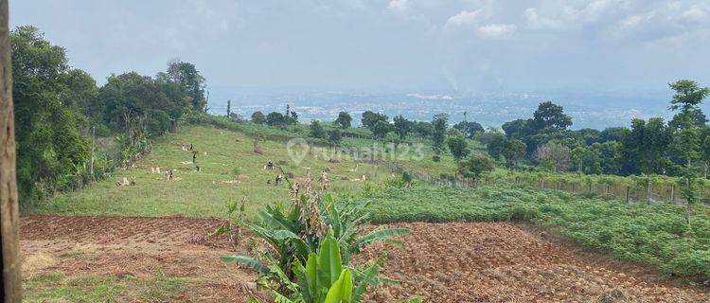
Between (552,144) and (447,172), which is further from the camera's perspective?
(552,144)

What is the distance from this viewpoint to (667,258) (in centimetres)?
1230

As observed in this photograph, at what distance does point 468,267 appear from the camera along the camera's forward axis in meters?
12.2

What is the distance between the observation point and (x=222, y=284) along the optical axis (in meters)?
8.26

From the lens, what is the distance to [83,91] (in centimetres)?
1912

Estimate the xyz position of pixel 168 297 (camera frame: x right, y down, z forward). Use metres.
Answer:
(-2.73, 2.14, 7.43)

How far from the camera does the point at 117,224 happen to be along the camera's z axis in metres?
16.0

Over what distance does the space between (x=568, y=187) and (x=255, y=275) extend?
22.6 meters

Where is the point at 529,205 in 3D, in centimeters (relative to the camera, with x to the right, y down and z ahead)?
(702, 219, 2044)

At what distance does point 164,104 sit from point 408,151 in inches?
942

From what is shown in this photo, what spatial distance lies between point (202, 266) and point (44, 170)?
35.3ft

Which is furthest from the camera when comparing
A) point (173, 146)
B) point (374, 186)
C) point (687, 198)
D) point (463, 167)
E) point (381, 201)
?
point (173, 146)

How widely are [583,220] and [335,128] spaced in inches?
1858

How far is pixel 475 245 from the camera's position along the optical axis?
579 inches

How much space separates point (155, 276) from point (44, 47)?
1267 centimetres

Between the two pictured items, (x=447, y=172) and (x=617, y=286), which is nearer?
(x=617, y=286)

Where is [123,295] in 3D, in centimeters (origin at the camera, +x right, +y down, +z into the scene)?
(-336, 210, 739)

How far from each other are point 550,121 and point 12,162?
69.6 metres

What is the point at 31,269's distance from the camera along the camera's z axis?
918cm

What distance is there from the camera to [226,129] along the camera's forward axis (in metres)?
52.9

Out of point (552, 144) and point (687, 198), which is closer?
point (687, 198)

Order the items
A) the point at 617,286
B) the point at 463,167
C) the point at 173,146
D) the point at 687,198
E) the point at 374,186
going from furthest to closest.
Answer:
the point at 173,146 → the point at 463,167 → the point at 374,186 → the point at 687,198 → the point at 617,286

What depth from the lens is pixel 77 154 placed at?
18.3m
